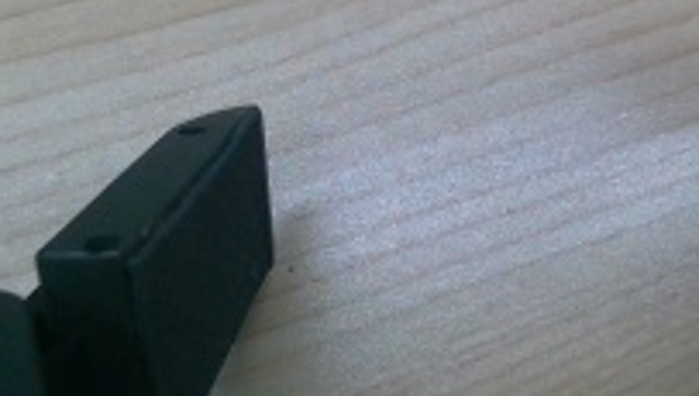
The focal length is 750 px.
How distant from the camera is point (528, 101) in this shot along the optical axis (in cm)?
11.4

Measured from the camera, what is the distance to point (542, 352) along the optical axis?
10.0cm

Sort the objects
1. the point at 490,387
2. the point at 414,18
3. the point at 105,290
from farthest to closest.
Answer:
the point at 414,18, the point at 490,387, the point at 105,290

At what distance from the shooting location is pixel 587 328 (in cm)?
10.1

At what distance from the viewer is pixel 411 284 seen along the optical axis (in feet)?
0.350

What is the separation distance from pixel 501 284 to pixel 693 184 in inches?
1.29

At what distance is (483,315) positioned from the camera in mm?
103

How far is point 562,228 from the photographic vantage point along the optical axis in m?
0.106

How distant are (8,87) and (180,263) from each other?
0.235ft

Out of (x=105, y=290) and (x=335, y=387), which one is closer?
(x=105, y=290)

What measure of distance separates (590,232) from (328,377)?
41 millimetres

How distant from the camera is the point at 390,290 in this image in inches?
4.20

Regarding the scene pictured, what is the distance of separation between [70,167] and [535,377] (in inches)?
2.96

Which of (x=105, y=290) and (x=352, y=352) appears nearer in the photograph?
(x=105, y=290)

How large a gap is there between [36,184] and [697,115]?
0.101 m

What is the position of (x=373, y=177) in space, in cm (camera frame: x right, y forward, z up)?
(0.4, 11.3, 0.3)

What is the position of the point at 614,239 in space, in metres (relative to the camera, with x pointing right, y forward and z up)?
(0.038, 0.104, -0.006)

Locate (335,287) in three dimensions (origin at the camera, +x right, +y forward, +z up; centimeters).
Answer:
(-0.1, 10.8, -1.2)

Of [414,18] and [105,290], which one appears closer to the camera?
[105,290]

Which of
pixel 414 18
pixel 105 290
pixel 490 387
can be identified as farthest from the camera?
pixel 414 18

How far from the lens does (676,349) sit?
0.098 meters

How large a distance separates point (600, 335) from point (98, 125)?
0.269 ft

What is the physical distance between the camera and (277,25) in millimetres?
126
